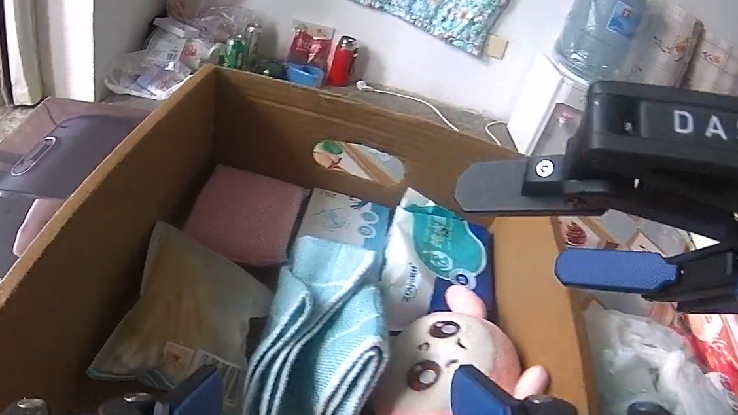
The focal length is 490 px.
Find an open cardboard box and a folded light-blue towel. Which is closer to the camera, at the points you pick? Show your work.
Open cardboard box: pixel (25, 271), depth ≈ 19.4 cm
Folded light-blue towel: pixel (313, 357), depth ≈ 27.1 cm
Compare the depths: 19.4 < 27.1
Closer: open cardboard box
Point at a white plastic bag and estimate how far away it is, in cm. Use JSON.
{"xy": [653, 370], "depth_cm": 27.7}
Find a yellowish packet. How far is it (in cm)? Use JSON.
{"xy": [182, 311], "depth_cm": 29.4}
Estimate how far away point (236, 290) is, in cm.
32.0
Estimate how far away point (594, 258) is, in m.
0.198
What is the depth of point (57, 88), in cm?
131.6
